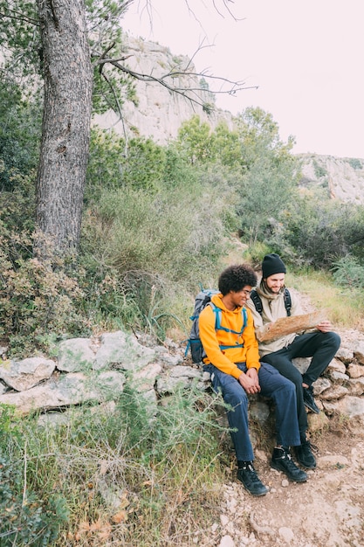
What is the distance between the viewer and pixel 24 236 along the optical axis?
11.7 ft

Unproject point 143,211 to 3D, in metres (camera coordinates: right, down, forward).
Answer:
(-0.58, -0.92, 5.18)

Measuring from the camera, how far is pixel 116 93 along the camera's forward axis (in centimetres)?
586

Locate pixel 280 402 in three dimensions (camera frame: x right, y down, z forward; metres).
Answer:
(0.82, 1.07, 2.88)

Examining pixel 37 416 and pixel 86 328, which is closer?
pixel 37 416

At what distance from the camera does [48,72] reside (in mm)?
3998

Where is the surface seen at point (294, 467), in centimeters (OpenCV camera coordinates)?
(90, 155, 277)

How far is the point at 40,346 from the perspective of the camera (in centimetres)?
314

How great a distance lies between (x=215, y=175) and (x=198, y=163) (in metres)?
2.51

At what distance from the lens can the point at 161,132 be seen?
33094 mm

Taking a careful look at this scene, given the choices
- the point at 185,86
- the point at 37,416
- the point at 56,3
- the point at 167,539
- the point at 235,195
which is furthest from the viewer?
the point at 235,195

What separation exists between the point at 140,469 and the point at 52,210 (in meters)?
2.92

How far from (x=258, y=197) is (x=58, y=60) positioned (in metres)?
7.50

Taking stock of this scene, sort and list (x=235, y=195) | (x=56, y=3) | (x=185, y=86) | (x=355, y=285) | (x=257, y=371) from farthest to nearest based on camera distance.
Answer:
(x=235, y=195), (x=355, y=285), (x=185, y=86), (x=56, y=3), (x=257, y=371)

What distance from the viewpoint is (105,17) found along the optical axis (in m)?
5.26

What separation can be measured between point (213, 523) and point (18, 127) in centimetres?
617

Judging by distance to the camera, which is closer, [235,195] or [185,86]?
[185,86]

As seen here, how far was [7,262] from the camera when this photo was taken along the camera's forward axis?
3289mm

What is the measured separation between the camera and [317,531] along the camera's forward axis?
7.59ft

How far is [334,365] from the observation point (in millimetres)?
3660

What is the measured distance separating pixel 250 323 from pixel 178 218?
9.52ft

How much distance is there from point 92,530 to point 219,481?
3.34ft
